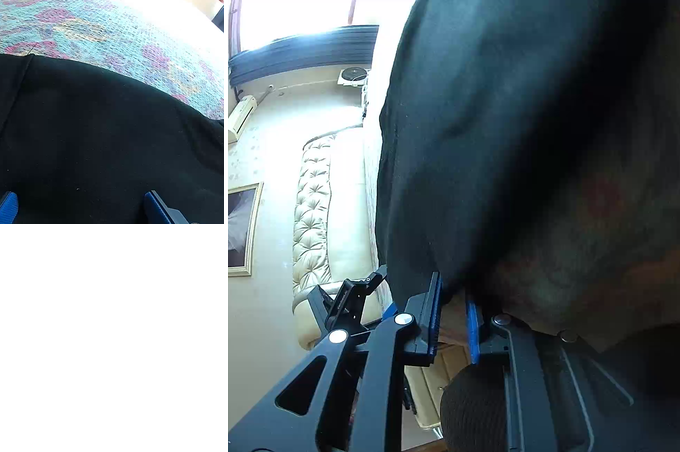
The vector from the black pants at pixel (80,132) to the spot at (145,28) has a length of 30 cm.
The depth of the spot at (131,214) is 11 cm.
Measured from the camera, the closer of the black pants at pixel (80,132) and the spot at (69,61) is the black pants at pixel (80,132).
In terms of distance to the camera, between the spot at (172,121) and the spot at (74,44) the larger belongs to the spot at (74,44).
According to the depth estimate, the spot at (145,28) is 33 cm from the camera.
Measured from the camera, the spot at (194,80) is 29 cm away.
